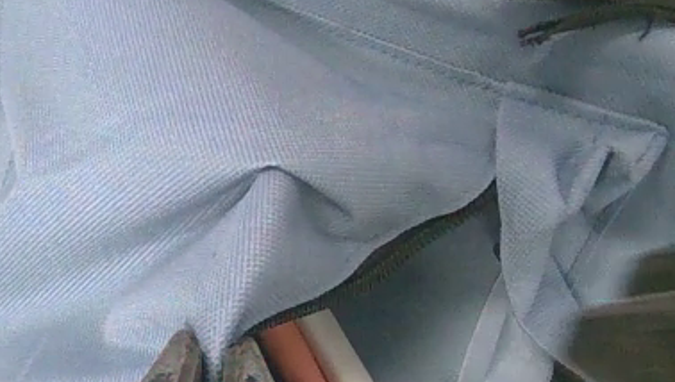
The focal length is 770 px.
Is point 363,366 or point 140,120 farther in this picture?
point 363,366

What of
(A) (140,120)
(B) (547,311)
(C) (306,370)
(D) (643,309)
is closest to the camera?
(D) (643,309)

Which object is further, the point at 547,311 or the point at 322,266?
the point at 547,311

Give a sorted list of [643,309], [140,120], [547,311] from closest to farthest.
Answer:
1. [643,309]
2. [140,120]
3. [547,311]

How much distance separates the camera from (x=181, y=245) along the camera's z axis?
0.506 feet

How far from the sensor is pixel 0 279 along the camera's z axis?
17.3 centimetres

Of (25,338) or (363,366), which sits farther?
(363,366)

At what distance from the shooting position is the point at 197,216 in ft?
0.51

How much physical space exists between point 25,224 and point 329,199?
0.224 feet

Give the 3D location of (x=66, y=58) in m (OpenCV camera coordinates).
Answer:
(-0.065, -0.032, 0.182)

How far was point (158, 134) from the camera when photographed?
165mm

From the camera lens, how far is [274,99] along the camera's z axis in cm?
17.1

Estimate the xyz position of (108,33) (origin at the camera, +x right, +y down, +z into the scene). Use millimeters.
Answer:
(-54, -37, 181)

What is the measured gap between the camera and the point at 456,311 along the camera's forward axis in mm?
248

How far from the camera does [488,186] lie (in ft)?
0.64

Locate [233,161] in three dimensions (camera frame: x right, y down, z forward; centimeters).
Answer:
(-2.2, -0.6, 15.7)

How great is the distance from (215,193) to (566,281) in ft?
0.30

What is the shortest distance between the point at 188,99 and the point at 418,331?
0.12 m

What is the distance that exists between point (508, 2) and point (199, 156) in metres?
0.08

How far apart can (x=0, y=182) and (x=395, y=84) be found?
0.12m

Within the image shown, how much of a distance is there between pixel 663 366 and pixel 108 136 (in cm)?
12.0

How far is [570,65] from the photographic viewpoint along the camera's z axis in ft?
0.64

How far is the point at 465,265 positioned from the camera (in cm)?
24.8
